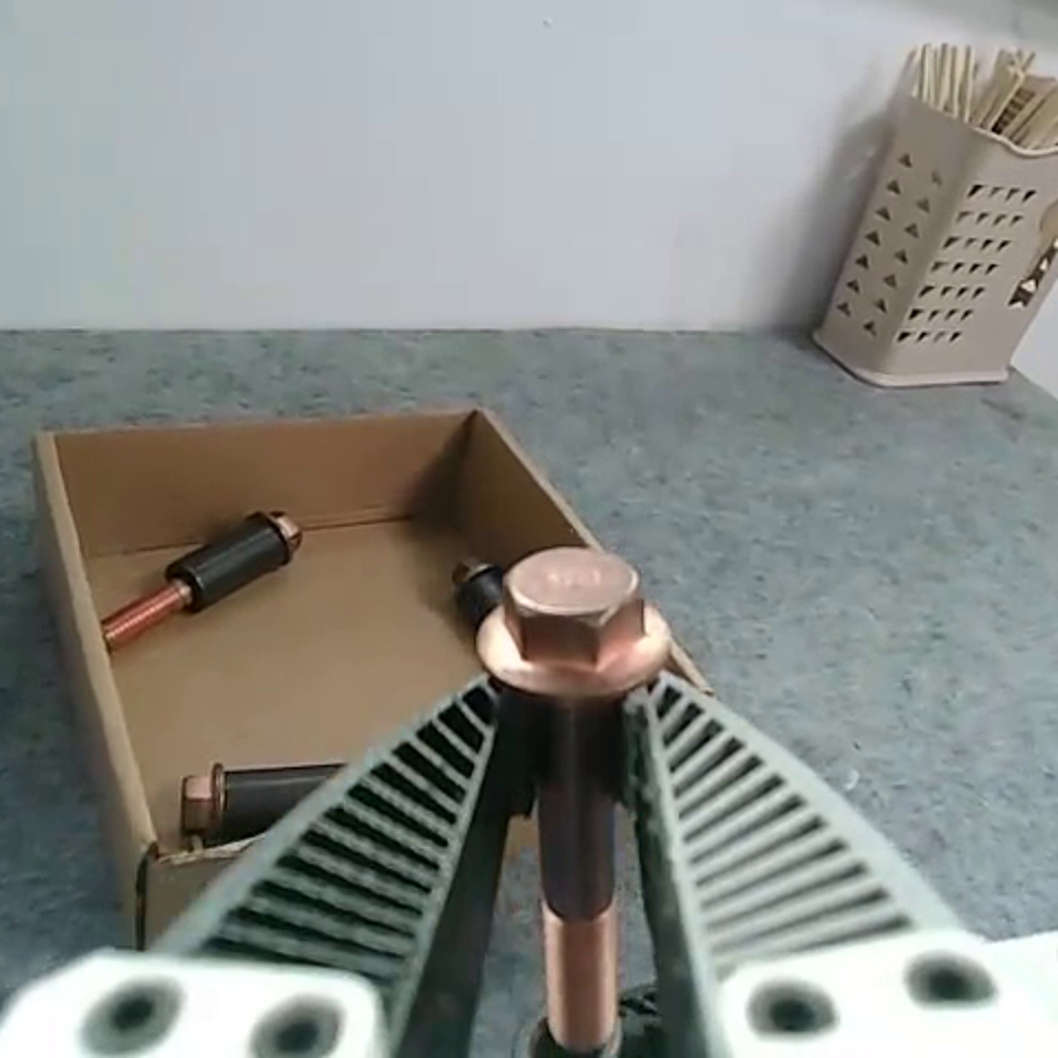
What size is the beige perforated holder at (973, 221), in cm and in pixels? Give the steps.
Physical span: about 15.7 cm
Edge pixels: (918, 384), (1007, 142)
Span in the image = sqrt((1007 - 918)^2 + (384 - 142)^2) = 258 px
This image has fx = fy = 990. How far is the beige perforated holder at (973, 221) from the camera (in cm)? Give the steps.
Depth = focal length * physical span / span in the image = 990 * 15.7 / 258 = 60.2 cm
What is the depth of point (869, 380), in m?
0.645
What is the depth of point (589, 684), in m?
0.107
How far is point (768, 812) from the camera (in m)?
0.093
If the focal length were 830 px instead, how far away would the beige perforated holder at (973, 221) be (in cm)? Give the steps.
Depth = focal length * physical span / span in the image = 830 * 15.7 / 258 = 50.5 cm
